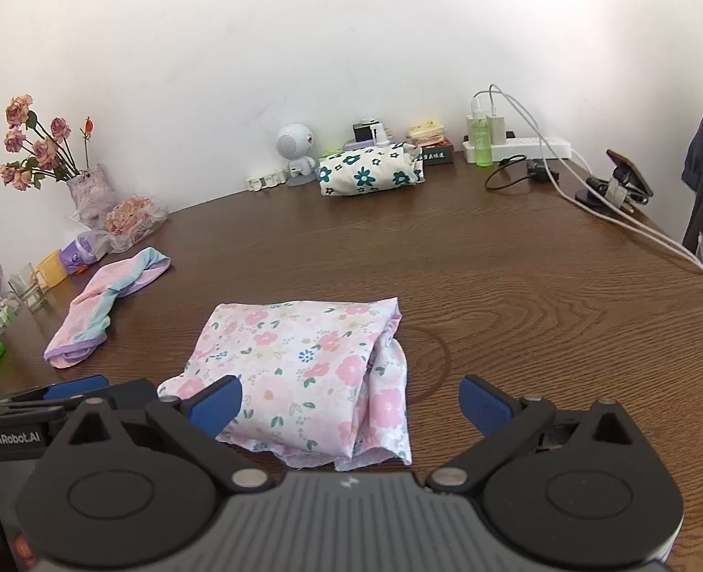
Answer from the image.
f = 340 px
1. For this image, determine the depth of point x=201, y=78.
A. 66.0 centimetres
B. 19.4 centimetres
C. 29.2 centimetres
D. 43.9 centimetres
A
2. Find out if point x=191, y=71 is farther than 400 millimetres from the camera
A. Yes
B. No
A
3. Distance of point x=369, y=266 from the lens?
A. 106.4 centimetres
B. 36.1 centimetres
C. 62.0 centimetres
B
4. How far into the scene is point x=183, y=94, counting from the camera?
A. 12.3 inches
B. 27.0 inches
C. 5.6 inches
B
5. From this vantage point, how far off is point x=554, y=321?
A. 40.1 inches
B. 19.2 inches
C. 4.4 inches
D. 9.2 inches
D
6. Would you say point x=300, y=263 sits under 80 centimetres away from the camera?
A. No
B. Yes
B
